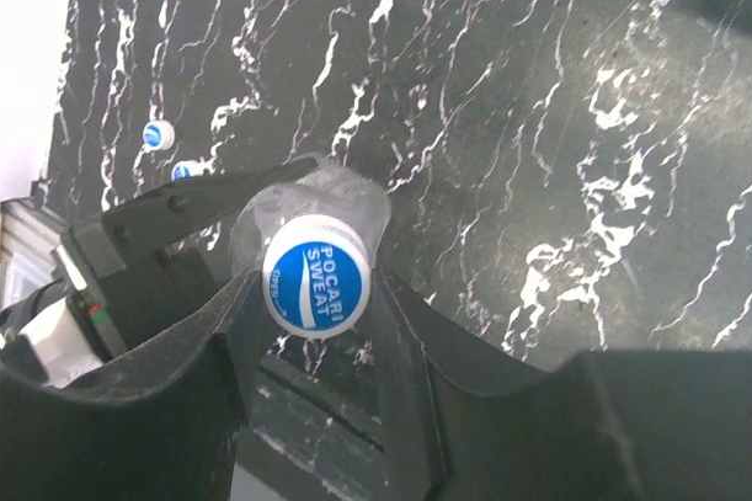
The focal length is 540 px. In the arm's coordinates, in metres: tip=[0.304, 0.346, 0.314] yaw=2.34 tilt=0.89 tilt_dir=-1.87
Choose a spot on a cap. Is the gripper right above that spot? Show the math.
Cap: pixel (316, 261)
Going straight down, the gripper lands at: (316, 279)
Offset right in the picture ≈ 0.004 m
Offset up in the picture ≈ 0.007 m
Picture right, in the arm's axes = (cos(yaw), sin(yaw)) = (cos(2.34), sin(2.34)) = (-0.696, 0.718)
Picture up, in the arm's axes = (-sin(yaw), cos(yaw)) = (-0.718, -0.696)
Move = offset right · picture right + offset up · picture up = 0.004 · (-0.696, 0.718) + 0.007 · (-0.718, -0.696) = (-0.008, -0.002) m
Target = tip + move = (0.304, 0.346) + (-0.008, -0.002) = (0.296, 0.344) m
Distance to move = √((-0.008)² + (-0.002)²) = 0.008 m
Lined up (within 0.02 m)? 0.008 < 0.02, so yes
